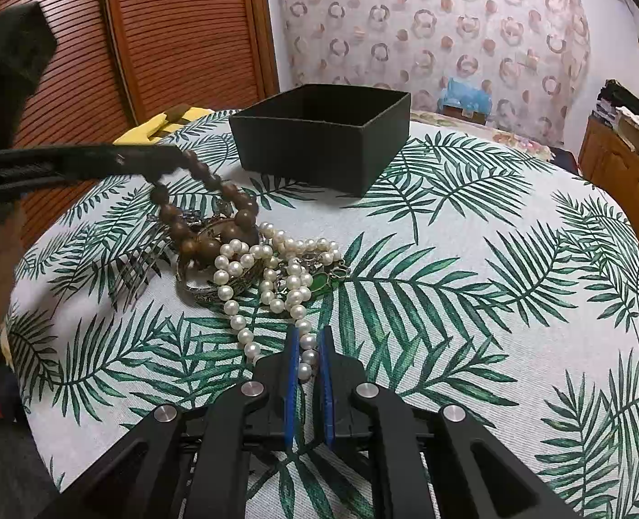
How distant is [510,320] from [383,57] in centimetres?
215.5

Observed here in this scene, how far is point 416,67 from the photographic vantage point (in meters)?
1.571

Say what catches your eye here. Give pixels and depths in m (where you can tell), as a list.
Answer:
- metal bangle [210,287]
- bracelet [201,228]
- white pearl necklace [268,279]
- green pendant [322,283]: 0.148 m

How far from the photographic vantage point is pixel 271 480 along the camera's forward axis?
0.280 feet

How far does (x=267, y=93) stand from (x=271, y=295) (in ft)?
4.923

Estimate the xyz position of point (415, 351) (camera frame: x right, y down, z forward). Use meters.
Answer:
(0.046, 0.043, 0.122)

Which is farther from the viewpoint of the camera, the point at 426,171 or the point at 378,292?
the point at 426,171

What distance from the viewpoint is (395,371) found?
11.7 centimetres

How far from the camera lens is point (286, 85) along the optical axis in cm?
205.7

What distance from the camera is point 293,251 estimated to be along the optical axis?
6.27 inches

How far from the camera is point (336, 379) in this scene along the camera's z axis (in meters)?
0.085

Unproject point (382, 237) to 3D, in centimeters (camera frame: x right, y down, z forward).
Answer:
(4.0, -1.4, 17.7)

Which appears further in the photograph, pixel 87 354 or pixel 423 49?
pixel 423 49

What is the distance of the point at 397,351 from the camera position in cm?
12.3

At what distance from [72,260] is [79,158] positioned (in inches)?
7.28

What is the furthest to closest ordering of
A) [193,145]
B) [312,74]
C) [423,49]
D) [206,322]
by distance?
[312,74], [423,49], [193,145], [206,322]

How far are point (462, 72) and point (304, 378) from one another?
84.81 inches

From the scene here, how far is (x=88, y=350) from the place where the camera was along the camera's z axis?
0.128 meters
